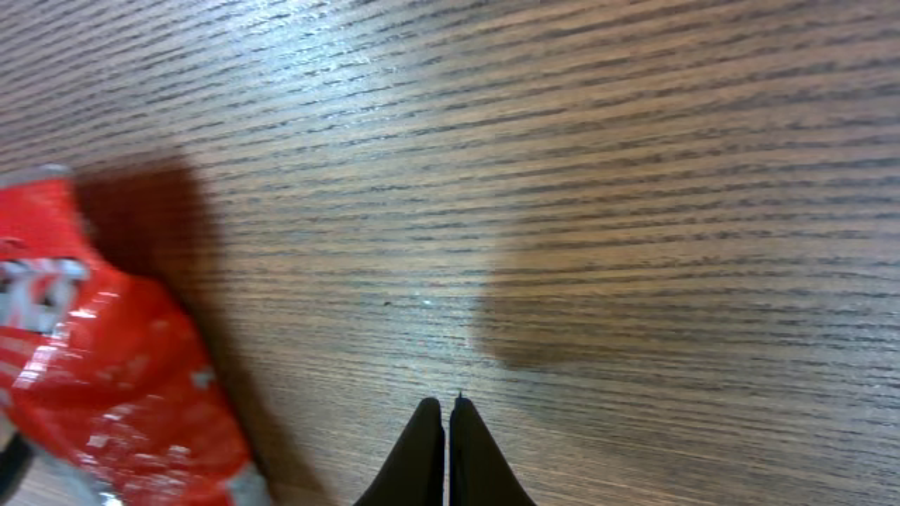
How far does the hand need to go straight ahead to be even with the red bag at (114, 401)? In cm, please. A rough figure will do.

About 2 cm.

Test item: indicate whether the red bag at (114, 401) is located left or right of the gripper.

From what I can see, left.

